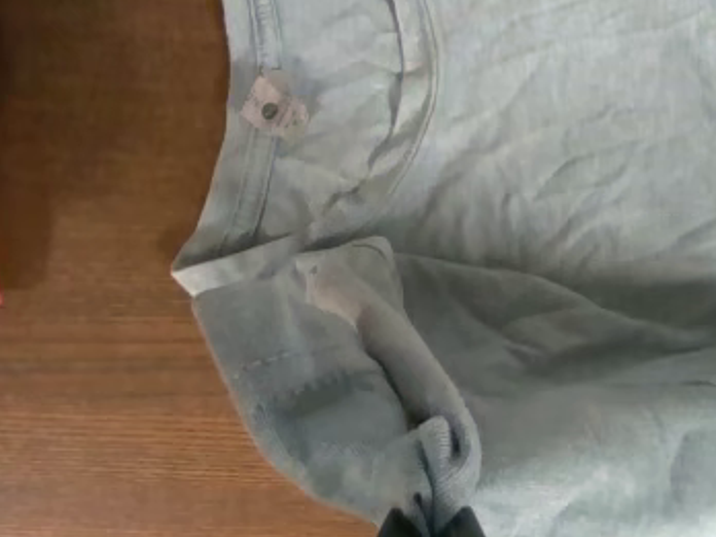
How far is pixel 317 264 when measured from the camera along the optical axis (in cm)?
25.6

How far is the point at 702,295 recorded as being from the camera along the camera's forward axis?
0.881ft

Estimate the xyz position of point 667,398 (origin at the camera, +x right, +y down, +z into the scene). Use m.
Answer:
(0.120, 0.050, 0.245)

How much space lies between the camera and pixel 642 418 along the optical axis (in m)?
0.239

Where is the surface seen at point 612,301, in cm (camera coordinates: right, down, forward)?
(10.7, 1.4, 26.9)

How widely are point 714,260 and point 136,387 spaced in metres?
0.243

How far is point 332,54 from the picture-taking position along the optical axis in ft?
0.927

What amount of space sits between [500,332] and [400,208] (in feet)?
0.212

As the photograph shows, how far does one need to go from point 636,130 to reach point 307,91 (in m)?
0.139

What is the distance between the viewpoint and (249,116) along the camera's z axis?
280 mm

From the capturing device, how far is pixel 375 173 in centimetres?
27.5

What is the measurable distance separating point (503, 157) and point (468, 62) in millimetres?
42

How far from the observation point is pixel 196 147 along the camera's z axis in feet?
0.918

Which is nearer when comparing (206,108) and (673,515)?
(673,515)

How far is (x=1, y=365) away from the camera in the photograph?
27.3cm

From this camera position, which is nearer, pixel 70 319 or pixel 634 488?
pixel 634 488

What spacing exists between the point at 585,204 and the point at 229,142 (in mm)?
148

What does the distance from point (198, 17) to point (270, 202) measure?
0.082 m

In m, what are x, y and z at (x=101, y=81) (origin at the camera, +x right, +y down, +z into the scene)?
(-0.101, -0.074, 0.283)

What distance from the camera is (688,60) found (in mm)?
279
